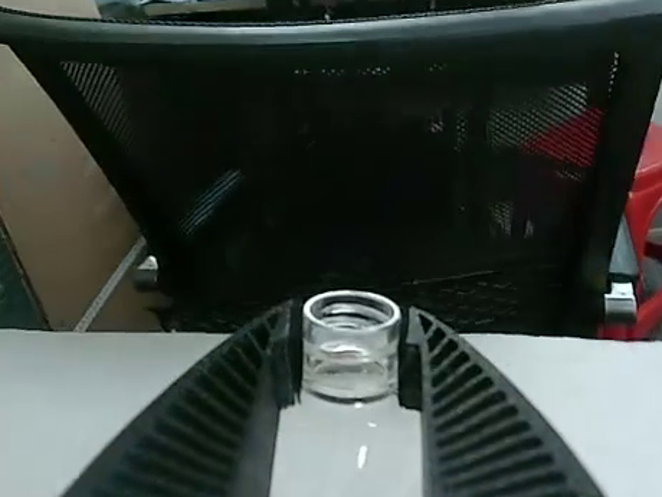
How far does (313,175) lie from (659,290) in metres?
1.127

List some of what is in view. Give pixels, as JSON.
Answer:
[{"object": "black mesh chair", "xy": [327, 160]}]

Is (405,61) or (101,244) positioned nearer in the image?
(405,61)

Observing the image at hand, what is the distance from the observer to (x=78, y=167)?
1.164m

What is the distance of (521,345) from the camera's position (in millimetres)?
427

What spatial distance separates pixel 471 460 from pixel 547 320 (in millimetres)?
585

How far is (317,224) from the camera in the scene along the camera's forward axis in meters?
0.617

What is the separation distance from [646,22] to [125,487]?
0.439m

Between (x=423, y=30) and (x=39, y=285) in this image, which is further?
(x=39, y=285)

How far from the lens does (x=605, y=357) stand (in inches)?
16.06

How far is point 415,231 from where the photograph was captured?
61.0cm

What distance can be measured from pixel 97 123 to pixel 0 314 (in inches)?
21.52

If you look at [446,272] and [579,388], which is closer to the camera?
[579,388]

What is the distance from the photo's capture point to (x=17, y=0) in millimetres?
997

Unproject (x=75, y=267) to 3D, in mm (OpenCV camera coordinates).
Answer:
(-439, 32, 1138)

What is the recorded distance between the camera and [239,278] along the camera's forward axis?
0.669 m

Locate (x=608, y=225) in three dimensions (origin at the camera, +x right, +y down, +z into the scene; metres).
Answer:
(0.243, -0.020, 0.568)

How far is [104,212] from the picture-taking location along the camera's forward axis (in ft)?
4.075
